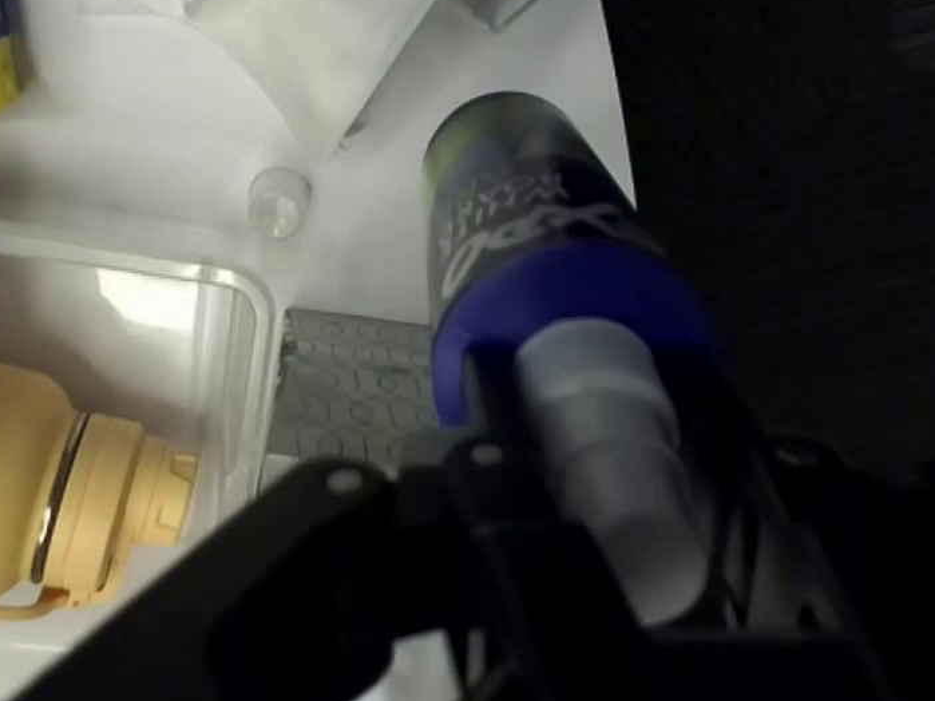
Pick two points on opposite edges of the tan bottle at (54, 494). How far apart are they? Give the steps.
True size ≈ 8.9 cm
Endpoints: (54, 383), (54, 606)
Size in the image = 606 − 383 = 223 px
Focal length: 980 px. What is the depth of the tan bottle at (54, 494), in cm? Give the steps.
Distance = focal length × true size / size in the image = 980 × 8.9 / 223 = 39.1 cm
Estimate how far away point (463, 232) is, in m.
0.196
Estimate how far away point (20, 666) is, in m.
0.475
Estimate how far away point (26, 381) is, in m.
0.375
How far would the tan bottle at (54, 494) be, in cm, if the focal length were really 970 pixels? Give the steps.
Distance = focal length × true size / size in the image = 970 × 8.9 / 223 = 38.7 cm
